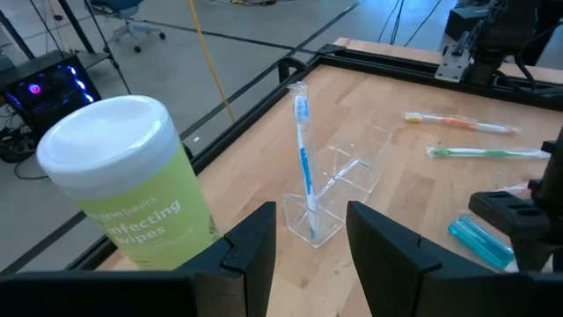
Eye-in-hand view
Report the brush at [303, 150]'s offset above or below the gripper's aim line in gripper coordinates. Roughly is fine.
53 millimetres down
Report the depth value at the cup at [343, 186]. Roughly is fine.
around 444 millimetres
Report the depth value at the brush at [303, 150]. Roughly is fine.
around 355 millimetres
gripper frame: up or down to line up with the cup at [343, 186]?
down
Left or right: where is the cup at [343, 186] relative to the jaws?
right
